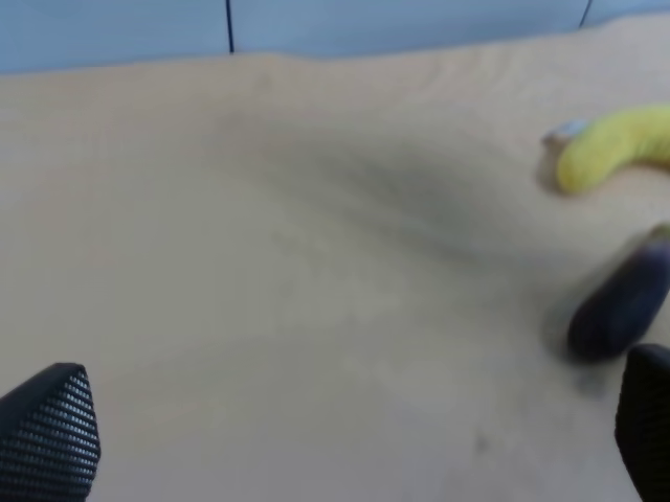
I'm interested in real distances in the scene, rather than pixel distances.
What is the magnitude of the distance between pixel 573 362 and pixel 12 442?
42.5 centimetres

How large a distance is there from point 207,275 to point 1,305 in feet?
0.465

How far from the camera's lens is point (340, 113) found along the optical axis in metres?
0.601

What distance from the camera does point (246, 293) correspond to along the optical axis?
47.2cm

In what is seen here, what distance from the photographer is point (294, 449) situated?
40.5cm

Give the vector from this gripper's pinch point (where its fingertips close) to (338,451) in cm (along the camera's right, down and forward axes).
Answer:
(-0.3, 9.8, 28.6)

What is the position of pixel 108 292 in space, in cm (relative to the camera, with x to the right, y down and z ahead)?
(-16.6, 2.9, 46.4)

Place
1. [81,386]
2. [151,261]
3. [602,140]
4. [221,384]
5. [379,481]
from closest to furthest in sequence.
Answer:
1. [81,386]
2. [379,481]
3. [221,384]
4. [151,261]
5. [602,140]

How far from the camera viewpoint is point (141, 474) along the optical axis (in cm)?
38.9

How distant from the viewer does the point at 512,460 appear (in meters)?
0.411

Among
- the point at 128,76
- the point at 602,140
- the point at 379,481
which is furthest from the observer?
the point at 128,76

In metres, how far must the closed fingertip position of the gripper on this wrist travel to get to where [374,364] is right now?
0.329

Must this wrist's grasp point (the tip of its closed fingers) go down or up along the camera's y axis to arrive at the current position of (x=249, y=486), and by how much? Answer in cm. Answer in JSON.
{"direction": "down", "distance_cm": 11.4}

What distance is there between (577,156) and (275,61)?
303mm

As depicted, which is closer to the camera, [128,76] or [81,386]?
[81,386]

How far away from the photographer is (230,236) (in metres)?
0.503

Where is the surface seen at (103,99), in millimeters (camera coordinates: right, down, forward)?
(-214, -139, 588)

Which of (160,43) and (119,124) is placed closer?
(119,124)

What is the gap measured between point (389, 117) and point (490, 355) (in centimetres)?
25.5

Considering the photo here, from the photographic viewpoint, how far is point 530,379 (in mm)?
446

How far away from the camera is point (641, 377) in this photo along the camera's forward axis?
111 mm

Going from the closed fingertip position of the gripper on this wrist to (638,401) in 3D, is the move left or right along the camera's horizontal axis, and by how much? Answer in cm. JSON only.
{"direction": "right", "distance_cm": 4.9}

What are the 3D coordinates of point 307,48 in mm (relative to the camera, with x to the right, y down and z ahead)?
(-32, -211, 664)

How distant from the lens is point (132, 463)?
1.285 feet

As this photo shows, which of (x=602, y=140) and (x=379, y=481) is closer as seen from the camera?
(x=379, y=481)

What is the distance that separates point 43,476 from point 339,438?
1.064 feet

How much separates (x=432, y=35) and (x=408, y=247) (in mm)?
296
